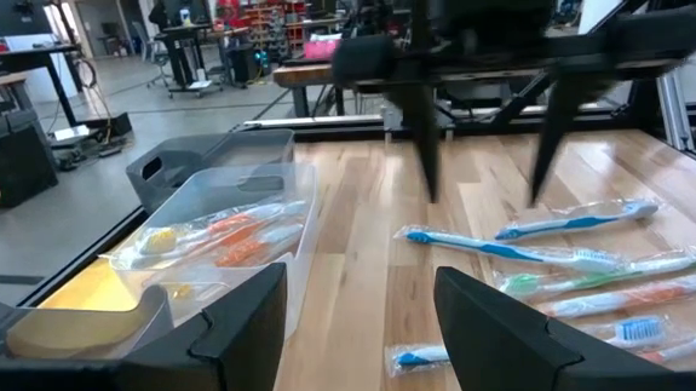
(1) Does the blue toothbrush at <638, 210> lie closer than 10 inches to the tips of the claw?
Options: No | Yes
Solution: No
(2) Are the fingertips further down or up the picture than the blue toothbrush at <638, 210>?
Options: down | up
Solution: down
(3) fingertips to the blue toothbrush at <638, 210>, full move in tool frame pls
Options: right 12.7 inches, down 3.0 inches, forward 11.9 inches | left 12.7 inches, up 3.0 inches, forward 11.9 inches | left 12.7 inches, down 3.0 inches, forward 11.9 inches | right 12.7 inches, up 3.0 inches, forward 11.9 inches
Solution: right 12.7 inches, down 3.0 inches, forward 11.9 inches
